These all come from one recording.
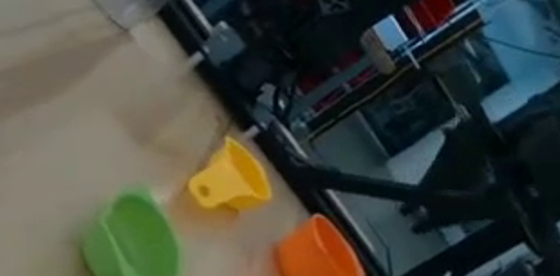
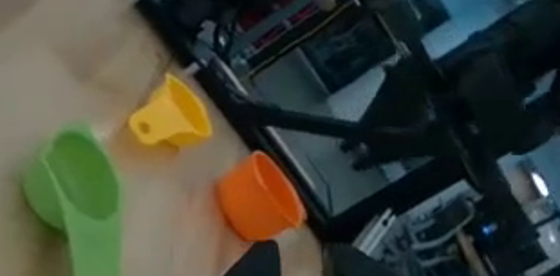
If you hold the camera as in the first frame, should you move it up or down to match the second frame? Down
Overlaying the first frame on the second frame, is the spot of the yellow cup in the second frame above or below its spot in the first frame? Above
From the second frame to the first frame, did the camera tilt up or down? Up
